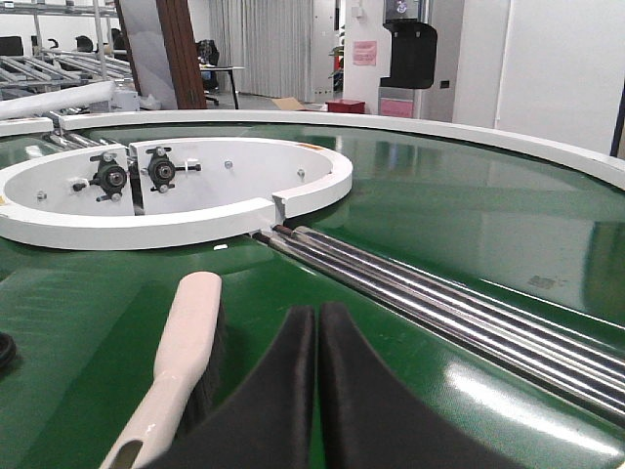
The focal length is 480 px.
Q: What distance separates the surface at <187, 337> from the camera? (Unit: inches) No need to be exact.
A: 14 inches
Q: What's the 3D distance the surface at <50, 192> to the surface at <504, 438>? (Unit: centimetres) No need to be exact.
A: 88 centimetres
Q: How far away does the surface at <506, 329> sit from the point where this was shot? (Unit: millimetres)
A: 455 millimetres
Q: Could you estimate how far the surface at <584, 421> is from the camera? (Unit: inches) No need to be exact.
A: 14 inches
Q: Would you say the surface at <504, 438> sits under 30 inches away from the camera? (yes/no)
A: Yes
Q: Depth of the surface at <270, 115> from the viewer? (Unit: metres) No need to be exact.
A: 1.71 metres
